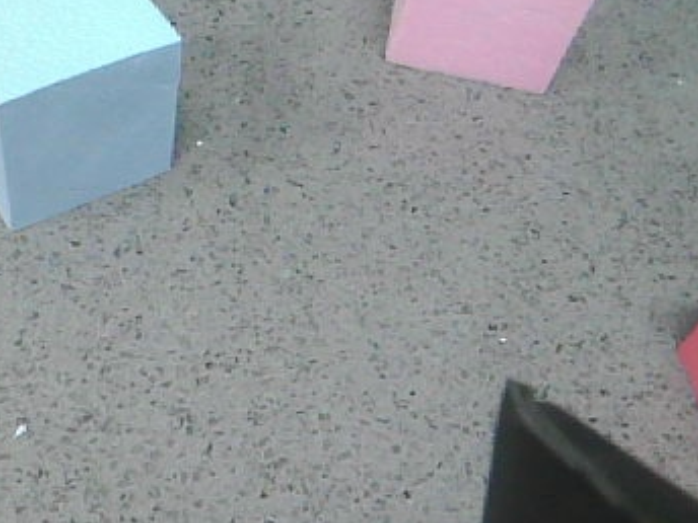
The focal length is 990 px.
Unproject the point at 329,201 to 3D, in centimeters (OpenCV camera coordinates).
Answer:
(-0.7, -2.1, 34.4)

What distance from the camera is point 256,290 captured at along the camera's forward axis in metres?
0.317

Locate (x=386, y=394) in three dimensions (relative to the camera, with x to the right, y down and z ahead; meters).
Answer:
(0.011, 0.040, 0.306)

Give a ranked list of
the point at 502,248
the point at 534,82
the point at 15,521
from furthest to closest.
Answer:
the point at 534,82
the point at 502,248
the point at 15,521

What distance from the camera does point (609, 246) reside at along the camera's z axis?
1.169 ft

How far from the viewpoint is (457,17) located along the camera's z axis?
1.200ft

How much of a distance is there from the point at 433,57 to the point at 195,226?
0.120m

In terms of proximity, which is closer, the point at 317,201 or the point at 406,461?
the point at 406,461

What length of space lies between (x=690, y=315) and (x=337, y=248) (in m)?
0.118

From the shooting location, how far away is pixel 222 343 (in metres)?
0.304

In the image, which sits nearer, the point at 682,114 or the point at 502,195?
the point at 502,195

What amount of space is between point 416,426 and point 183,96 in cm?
14.7

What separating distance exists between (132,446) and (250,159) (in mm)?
115

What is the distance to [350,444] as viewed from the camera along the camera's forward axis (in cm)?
29.4

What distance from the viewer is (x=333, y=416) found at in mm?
297

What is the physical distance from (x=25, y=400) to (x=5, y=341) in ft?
0.068

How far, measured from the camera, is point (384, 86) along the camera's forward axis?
0.380 m

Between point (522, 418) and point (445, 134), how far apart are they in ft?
0.885

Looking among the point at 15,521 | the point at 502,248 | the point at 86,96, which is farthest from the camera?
the point at 502,248

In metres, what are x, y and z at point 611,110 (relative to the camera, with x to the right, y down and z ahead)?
(0.100, -0.058, 0.396)

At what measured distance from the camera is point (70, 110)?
283 mm

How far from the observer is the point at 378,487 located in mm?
288

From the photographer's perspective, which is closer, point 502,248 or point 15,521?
point 15,521
